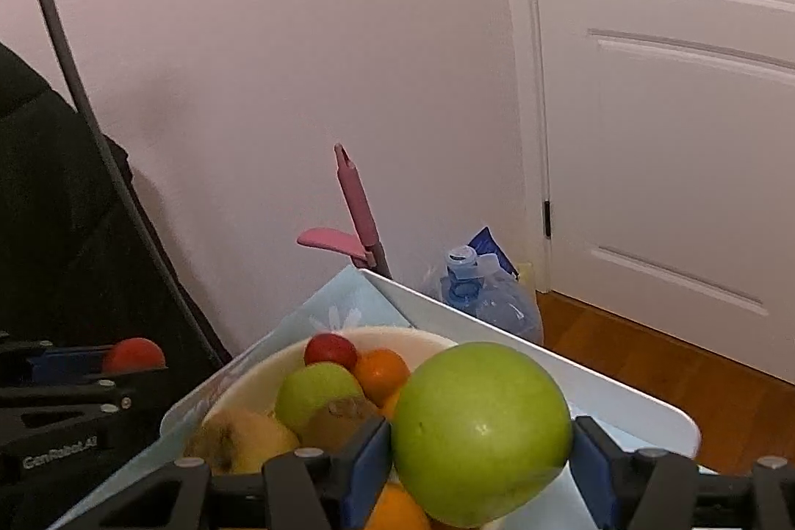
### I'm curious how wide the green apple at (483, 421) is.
The green apple at (483, 421): about 4.5 centimetres.

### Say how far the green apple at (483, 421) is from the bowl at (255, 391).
I get 27.5 centimetres.

